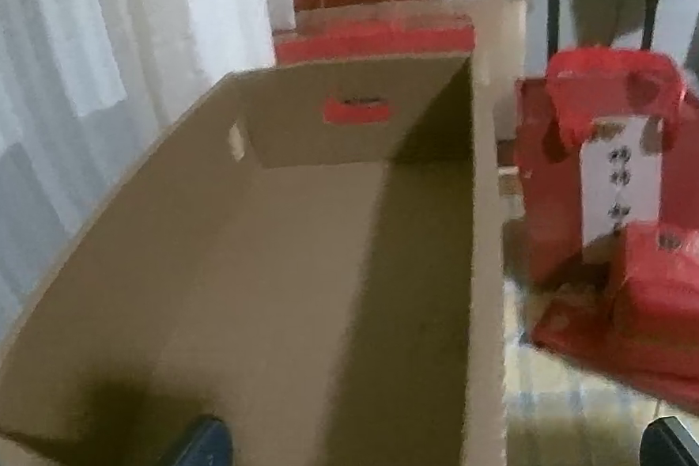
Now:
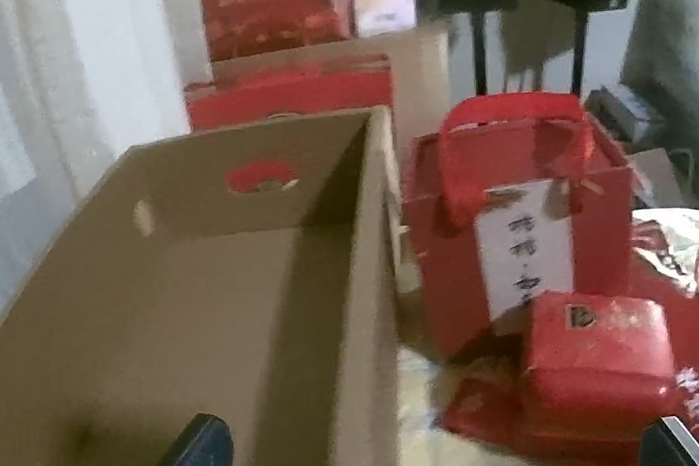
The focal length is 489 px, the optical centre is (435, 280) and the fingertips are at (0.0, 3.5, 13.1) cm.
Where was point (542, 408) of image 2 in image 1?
[633, 315]
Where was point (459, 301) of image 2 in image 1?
[557, 224]
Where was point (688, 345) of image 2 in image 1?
out of view
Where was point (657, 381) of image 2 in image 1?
out of view
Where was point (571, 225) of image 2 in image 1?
[662, 160]
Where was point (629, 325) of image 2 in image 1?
out of view
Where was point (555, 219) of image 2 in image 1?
[649, 154]
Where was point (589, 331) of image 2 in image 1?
[675, 253]
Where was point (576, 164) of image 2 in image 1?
[671, 106]
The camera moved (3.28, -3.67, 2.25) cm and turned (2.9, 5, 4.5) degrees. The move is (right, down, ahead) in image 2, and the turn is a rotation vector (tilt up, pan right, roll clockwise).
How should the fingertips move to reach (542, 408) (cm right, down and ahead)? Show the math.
In image 1: (633, 315)
Lens distortion: small
Without the rotation = (633, 315) rotated by (-2.9, -5, -4.5) degrees = (589, 325)
Disparity in y = 325 - 408 = -83 px
Pixels from centre = 325 - 280 = 45 px
Depth = (focal length * move down - pixels from centre * move ahead) / disparity = (489 * (-3.67) - 45 * 2.25) / (-83) = (-1794.63 - 101.25) / (-83) = -1895.88 / (-83) = 22.8 cm
Right of the camera ≈ 5.2 cm
Down from the camera ≈ 6.2 cm
From the fingertips = (right, down, depth) - fingertips = (5.2, 6.2, 22.8) - (0.0, 3.5, 13.1) = (5.2, 2.7, 9.7) cm
Between the fingers? no
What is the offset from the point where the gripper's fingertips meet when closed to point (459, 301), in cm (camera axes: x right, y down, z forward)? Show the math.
In image 1: (557, 224)
Lens distortion: small
Without the rotation = (557, 224) rotated by (-2.9, -5, -4.5) degrees = (508, 242)
Disparity in y = 242 - 301 = -59 px
Pixels from centre = 242 - 280 = -38 px
Depth = (focal length * move down - pixels from centre * move ahead) / disparity = (489 * (-3.67) - (-38) * 2.25) / (-59) = (-1794.63 - (-85.5)) / (-59) = -1709.13 / (-59) = 29.0 cm
Right of the camera = (x - centre x) * depth / focal length = (459 - 435) * 29.0 / 489 = 1.4 cm
Down from the camera = (y - centre y) * depth / focal length = (301 - 280) * 29.0 / 489 = 1.2 cm
From the fingertips = (right, down, depth) - fingertips = (1.4, 1.2, 29.0) - (0.0, 3.5, 13.1) = (1.4, -2.3, 15.9) cm
Between the fingers? no
